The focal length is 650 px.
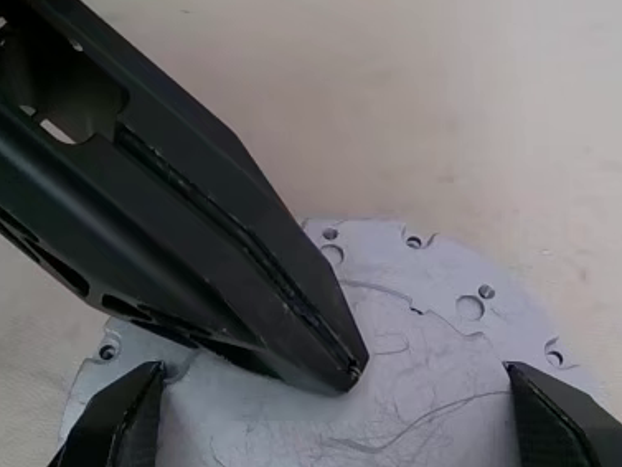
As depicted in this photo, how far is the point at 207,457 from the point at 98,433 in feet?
0.07

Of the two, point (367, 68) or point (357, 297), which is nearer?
point (357, 297)

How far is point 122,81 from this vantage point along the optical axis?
0.296 ft

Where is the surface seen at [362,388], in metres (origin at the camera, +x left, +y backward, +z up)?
(-0.008, -0.100, -0.024)

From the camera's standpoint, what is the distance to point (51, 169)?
81 millimetres

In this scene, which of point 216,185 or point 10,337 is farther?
point 10,337

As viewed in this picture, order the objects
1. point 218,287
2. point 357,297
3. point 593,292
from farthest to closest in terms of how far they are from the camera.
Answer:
point 593,292 > point 357,297 > point 218,287

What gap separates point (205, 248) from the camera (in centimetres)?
8.5

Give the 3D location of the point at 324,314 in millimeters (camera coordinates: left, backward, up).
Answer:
(-2, -92, -11)

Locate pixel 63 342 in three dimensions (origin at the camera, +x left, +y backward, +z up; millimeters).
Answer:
(55, -139, -24)

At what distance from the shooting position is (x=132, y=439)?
0.08m

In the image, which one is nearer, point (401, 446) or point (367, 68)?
point (401, 446)

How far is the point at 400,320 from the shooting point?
109mm

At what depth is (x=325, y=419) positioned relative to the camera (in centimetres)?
9.7

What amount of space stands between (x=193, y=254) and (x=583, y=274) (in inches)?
4.44

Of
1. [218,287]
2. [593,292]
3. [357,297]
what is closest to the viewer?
[218,287]

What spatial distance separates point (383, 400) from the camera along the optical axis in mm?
99

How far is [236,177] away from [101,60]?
25mm

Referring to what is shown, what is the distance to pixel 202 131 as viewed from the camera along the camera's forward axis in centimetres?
9.3

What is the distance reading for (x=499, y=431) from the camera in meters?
0.10

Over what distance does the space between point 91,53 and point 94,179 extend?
0.77 inches

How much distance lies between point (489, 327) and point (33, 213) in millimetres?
75

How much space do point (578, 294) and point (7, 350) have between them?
0.13 m
